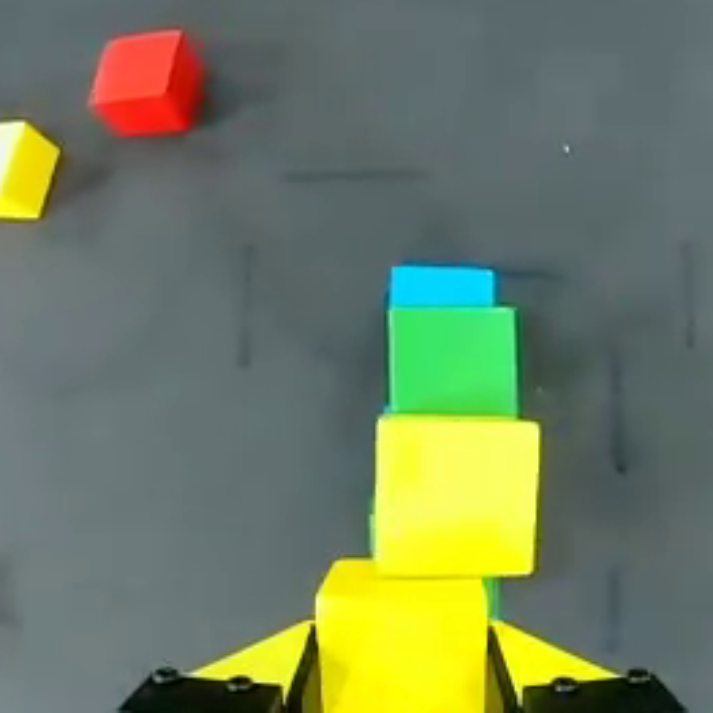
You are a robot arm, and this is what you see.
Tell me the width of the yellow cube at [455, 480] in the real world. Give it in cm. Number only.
3.0
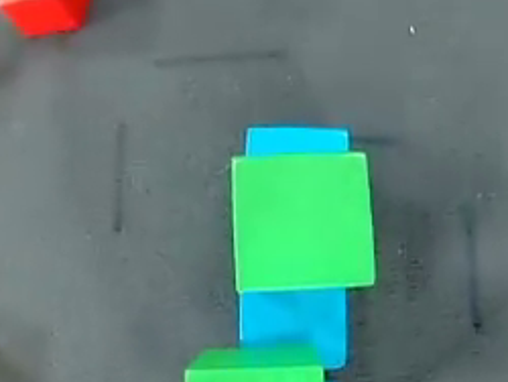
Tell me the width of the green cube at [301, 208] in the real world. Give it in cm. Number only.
2.9
